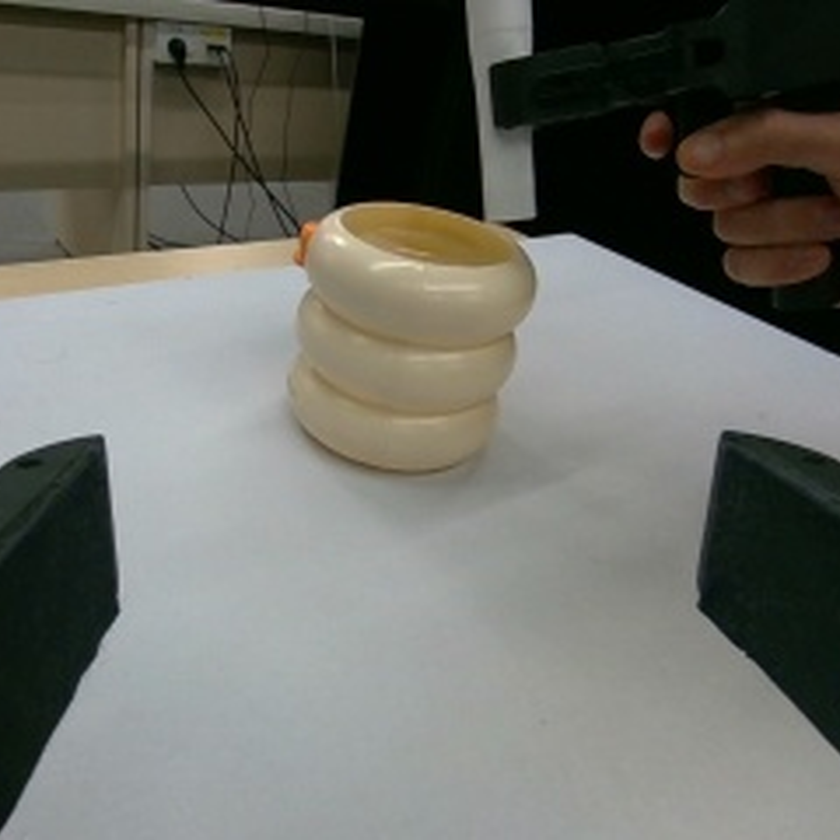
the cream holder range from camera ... 299 mm
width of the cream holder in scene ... 94 mm
